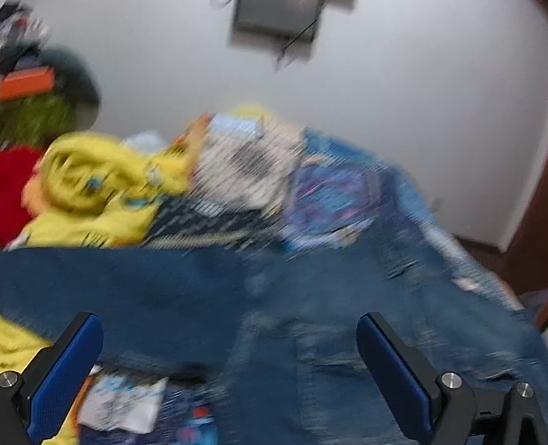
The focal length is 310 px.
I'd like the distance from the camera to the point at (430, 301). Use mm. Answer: 406
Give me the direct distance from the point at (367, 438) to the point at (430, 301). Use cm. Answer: 25.9
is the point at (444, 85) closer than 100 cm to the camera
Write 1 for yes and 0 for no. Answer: 0
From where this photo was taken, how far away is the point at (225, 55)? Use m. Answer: 1.335
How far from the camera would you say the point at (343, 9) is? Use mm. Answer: 1227
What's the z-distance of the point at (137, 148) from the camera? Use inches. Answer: 35.0
